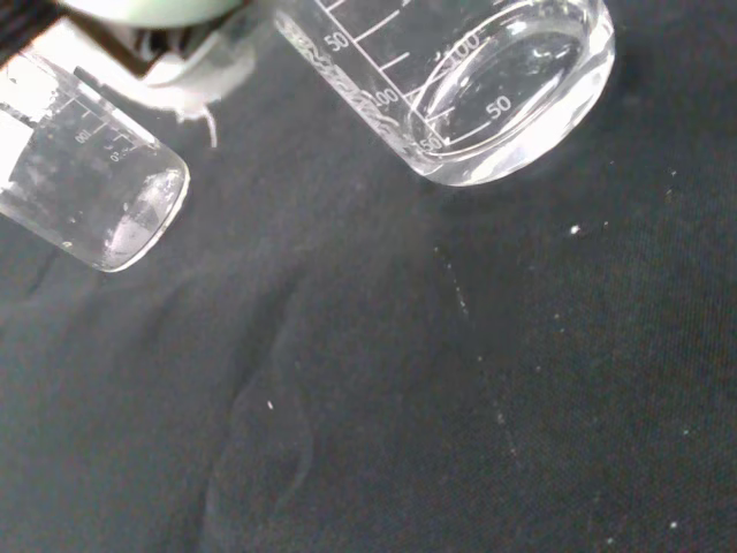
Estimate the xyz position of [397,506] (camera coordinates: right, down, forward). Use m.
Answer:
(0.005, 0.046, 0.143)

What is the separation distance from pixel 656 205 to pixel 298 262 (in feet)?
0.363

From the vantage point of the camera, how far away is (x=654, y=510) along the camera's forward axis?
0.111 metres

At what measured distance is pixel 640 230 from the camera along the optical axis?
0.141 metres

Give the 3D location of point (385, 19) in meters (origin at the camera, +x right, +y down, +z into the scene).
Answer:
(0.003, -0.054, 0.146)

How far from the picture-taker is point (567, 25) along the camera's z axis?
15.9 cm

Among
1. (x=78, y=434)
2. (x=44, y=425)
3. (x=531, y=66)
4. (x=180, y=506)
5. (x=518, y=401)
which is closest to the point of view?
(x=518, y=401)

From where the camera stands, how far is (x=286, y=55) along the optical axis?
32.1 cm

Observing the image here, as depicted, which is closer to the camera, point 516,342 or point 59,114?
point 516,342

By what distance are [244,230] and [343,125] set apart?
52 mm

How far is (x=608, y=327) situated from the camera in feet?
0.439

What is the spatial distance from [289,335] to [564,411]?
0.092 metres

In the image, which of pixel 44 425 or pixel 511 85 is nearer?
pixel 511 85

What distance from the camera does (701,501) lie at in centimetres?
10.7

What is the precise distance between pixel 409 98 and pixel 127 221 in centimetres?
18.2

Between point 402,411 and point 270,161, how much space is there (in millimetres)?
146

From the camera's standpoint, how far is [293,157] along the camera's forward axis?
0.260 m

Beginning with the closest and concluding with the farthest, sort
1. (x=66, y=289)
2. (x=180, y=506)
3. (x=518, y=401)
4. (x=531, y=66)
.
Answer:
(x=518, y=401) → (x=531, y=66) → (x=180, y=506) → (x=66, y=289)

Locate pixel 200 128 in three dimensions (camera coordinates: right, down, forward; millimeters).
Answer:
(-83, -73, 344)

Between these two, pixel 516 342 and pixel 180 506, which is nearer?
pixel 516 342

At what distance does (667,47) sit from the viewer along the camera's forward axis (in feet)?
0.538

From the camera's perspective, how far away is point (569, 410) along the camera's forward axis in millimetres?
130

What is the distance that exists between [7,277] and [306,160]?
10.37 inches
